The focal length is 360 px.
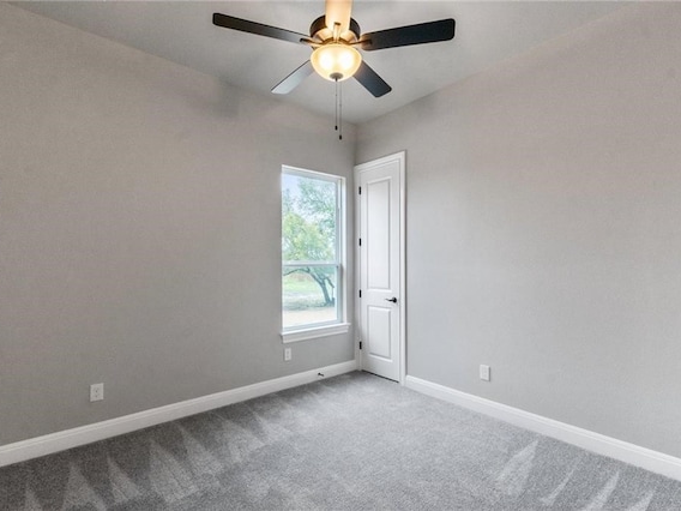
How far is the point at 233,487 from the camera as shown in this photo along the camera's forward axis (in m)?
2.02

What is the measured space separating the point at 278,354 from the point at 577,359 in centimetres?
248

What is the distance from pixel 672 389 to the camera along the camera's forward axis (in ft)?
7.29

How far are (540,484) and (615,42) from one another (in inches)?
110

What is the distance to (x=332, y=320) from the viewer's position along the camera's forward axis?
4124 mm

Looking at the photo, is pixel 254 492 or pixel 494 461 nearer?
pixel 254 492

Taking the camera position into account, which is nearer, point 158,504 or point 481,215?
point 158,504

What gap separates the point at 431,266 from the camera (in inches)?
138

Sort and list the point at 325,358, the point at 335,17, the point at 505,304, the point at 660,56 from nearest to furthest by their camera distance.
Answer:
the point at 335,17, the point at 660,56, the point at 505,304, the point at 325,358

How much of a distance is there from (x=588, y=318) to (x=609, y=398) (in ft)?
1.74

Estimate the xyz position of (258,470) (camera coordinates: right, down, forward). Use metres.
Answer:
(-0.51, 1.32, 2.18)

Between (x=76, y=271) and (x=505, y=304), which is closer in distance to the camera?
(x=76, y=271)

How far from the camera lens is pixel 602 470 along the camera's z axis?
2259mm

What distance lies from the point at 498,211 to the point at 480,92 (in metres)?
1.04

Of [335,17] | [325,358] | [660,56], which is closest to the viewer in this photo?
[335,17]

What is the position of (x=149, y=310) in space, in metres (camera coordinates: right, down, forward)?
(-1.51, 0.43, 2.76)

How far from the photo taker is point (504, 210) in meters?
2.98

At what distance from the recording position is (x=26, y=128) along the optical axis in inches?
88.8

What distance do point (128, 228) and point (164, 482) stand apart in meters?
1.75

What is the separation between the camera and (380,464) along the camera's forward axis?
2283 mm

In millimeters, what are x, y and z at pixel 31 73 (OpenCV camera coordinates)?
(-2034, -1196, 2278)

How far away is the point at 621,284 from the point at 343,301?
2549 millimetres

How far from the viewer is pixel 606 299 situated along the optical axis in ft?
8.07
